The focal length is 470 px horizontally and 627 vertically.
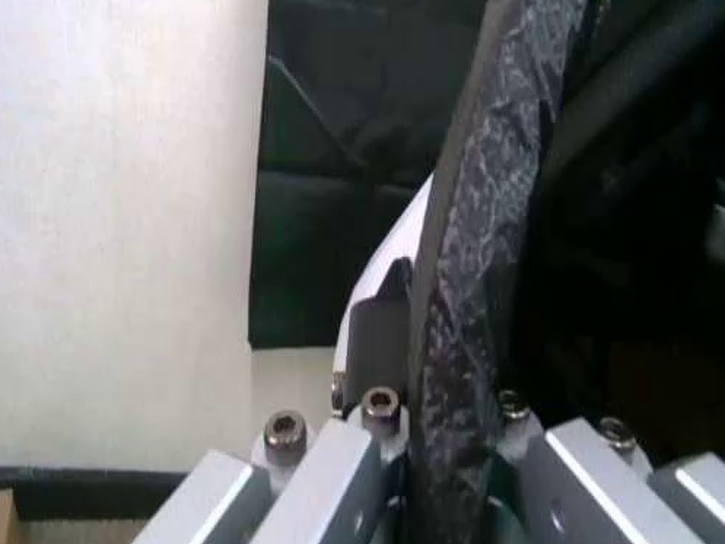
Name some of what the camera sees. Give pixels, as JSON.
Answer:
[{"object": "crinkled black bag", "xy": [482, 228]}, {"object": "white bin", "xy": [382, 264]}]

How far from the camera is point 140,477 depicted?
1.562ft

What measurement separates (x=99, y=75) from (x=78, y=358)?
19.3 centimetres

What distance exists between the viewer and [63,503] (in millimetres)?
469

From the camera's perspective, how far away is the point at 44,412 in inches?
17.22

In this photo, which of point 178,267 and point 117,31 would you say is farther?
point 178,267

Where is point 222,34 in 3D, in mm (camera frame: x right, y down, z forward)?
(-99, -126, 342)

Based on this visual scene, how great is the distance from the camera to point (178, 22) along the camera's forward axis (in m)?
0.336

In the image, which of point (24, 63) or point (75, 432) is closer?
point (24, 63)

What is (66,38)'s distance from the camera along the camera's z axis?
329 mm

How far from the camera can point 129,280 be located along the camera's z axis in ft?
1.318

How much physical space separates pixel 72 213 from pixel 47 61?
85mm

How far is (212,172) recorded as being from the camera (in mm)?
377

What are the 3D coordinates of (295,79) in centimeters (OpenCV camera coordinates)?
(-4.7, -10.2, 34.0)

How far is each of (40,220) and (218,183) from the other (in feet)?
0.446

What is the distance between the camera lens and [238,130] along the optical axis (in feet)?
1.209

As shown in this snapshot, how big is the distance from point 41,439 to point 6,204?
18.2 cm

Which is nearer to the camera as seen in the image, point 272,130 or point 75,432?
point 272,130
